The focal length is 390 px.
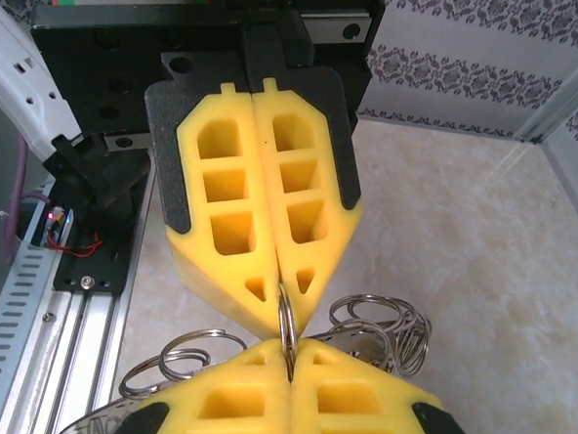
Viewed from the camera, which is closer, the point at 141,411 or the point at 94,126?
the point at 141,411

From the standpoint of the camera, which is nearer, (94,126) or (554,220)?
(94,126)

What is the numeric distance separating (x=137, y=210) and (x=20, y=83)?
0.192 metres

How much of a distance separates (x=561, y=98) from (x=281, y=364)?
0.882 metres

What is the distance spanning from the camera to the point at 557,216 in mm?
649

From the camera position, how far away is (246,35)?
0.106 m

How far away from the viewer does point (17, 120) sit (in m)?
0.334

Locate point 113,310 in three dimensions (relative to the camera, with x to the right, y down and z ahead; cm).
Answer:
(-19.0, 10.1, 41.4)

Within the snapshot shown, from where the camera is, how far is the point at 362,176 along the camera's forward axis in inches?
23.78

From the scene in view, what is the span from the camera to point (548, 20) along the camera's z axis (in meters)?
0.614

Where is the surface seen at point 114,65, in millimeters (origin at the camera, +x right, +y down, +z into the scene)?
(-50, -43, 109)

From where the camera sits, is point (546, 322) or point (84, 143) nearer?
point (84, 143)

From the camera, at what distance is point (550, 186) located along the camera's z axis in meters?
0.691

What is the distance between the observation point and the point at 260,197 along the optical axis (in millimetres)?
97

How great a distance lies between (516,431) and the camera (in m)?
0.432

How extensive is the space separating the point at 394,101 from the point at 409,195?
9.30 inches

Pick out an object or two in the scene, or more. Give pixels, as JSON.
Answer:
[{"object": "keyring", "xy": [287, 321]}]

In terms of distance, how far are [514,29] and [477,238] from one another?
0.353 metres
